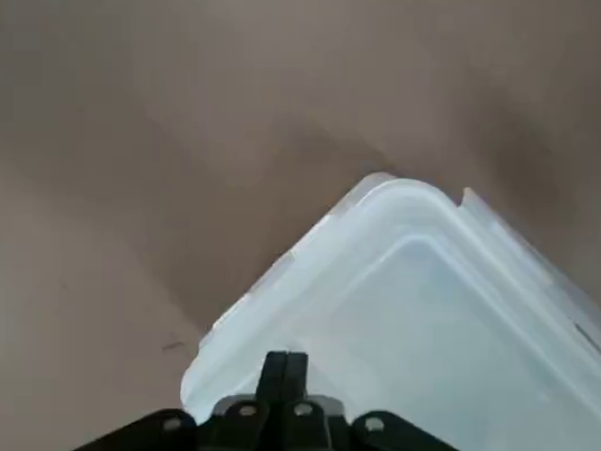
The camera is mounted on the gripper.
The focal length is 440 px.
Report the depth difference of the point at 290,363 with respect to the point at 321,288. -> -5.7 centimeters
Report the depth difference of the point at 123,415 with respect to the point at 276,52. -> 7.1 centimeters
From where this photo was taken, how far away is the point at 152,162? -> 28.7 centimeters
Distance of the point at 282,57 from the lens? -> 26.4 centimeters
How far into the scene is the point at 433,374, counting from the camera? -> 29.2 centimeters
